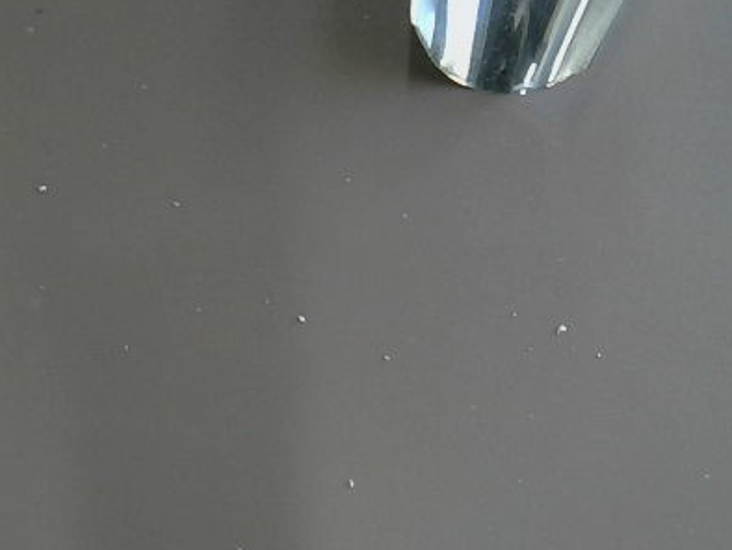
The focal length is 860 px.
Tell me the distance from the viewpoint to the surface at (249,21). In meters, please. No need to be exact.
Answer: 0.35 m
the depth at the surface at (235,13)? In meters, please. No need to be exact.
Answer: 0.35 m
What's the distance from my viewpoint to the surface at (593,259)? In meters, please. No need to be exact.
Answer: 0.34 m
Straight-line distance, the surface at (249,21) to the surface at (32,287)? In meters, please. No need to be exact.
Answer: 0.14 m
